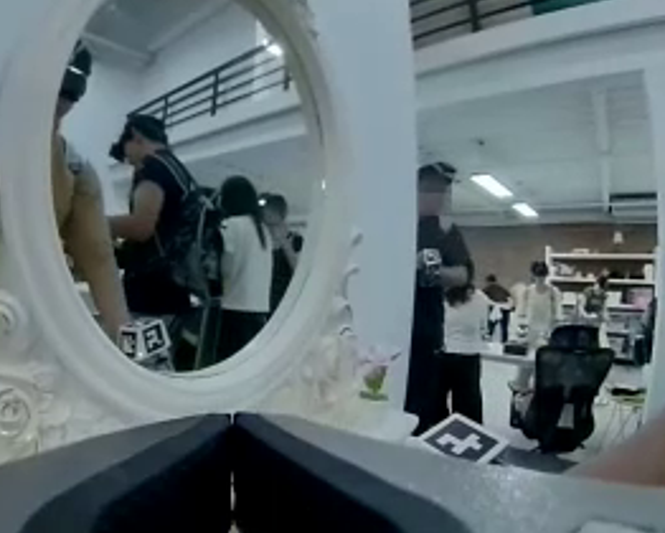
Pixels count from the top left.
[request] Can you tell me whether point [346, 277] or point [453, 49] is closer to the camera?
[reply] point [346, 277]
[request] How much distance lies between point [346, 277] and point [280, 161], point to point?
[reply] 23.3 centimeters
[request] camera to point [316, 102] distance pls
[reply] 63.0 centimeters
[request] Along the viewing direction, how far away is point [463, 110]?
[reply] 289.1 centimeters
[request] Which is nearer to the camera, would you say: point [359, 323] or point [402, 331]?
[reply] point [359, 323]
